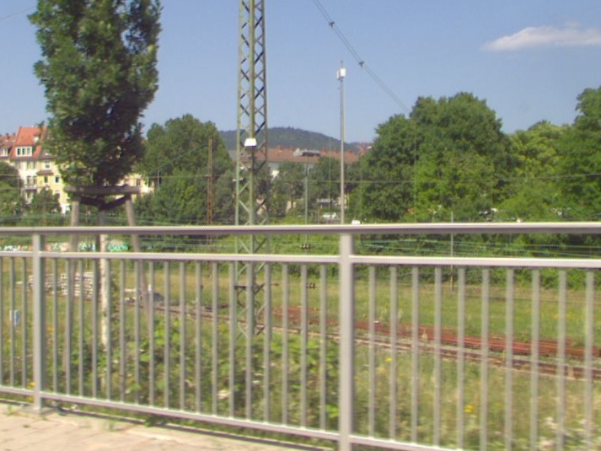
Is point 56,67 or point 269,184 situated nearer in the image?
point 56,67

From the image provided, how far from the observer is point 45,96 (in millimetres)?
7561

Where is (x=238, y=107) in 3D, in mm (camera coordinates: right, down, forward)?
(-1719, -3023, 22080)

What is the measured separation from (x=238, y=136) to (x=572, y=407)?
19531mm

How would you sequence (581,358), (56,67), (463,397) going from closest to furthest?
(56,67)
(463,397)
(581,358)

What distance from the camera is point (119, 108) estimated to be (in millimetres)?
7676

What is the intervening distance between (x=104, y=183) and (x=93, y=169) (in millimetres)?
190

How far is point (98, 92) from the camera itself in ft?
24.6

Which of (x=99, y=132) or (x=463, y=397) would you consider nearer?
(x=99, y=132)

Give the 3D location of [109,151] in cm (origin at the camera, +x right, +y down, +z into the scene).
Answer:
(-186, -69, 783)

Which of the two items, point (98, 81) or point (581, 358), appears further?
point (581, 358)

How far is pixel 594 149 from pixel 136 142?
7858cm

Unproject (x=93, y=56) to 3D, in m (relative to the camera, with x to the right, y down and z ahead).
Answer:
(-1.98, -1.55, 7.69)

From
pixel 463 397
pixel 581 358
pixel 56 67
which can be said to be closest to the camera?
pixel 56 67

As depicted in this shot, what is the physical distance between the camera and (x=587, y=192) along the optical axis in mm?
79689

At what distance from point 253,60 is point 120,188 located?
47.8 feet

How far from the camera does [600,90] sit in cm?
7960

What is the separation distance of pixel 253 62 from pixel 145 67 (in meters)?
14.3

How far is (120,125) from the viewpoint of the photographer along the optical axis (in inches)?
308

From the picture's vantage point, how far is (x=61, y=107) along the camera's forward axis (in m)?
7.61

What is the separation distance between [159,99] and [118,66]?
49cm

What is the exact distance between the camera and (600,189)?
80.0 m

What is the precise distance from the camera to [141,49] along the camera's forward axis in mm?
8120
